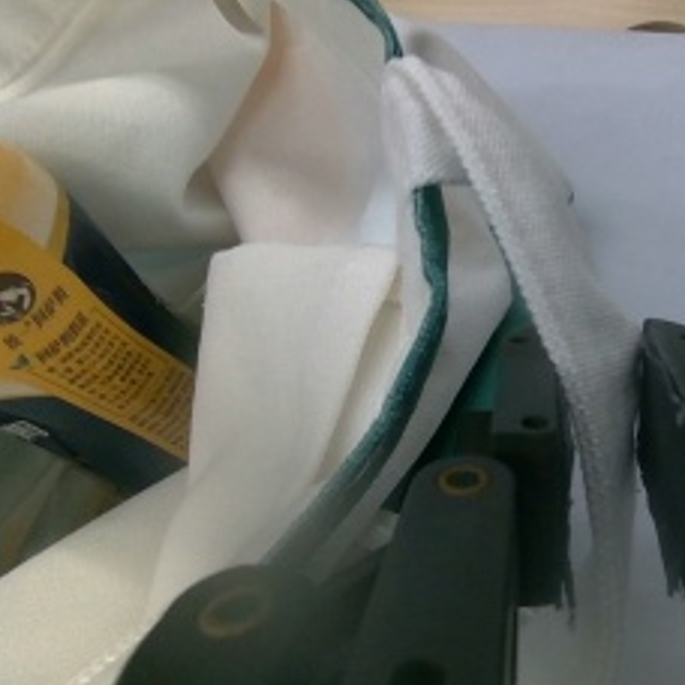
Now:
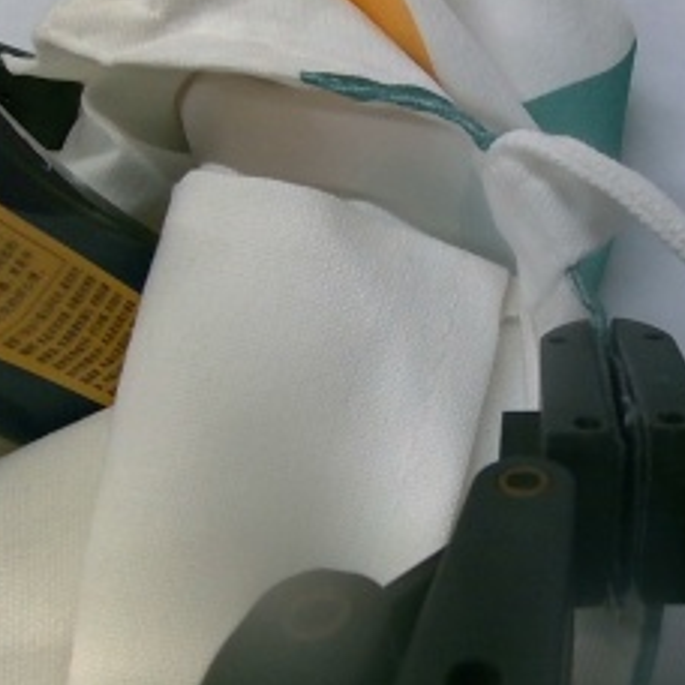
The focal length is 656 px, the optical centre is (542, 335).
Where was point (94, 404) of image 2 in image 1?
[179, 461]
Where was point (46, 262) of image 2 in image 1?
[157, 365]
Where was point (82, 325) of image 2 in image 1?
[175, 406]
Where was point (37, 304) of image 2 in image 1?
[151, 393]
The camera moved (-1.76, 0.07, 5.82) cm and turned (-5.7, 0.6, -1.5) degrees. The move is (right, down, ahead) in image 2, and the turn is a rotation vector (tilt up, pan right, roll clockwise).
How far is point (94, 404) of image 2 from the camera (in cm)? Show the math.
Match in image 1: (179, 461)
Lens distortion: small
Without the rotation = (179, 461) rotated by (5.7, -0.6, 1.5) degrees = (173, 385)
Parallax in x = 173 - 94 = 79 px
Pixels from centre = 173 - 542 = -369 px
Depth = (focal length * move right - pixels from centre * move ahead) / parallax = (656 * (-1.76) - (-369) * 5.82) / 79 = (-1154.56 - (-2147.58)) / 79 = 993.02 / 79 = 12.6 cm
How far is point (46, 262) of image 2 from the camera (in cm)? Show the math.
Match in image 1: (157, 365)
Lens distortion: small
Without the rotation = (157, 365) rotated by (5.7, -0.6, 1.5) degrees = (147, 289)
Parallax in x = 147 - 46 = 101 px
Pixels from centre = 147 - 542 = -395 px
Depth = (focal length * move right - pixels from centre * move ahead) / parallax = (656 * (-1.76) - (-395) * 5.82) / 101 = (-1154.56 - (-2298.9)) / 101 = 1144.34 / 101 = 11.3 cm
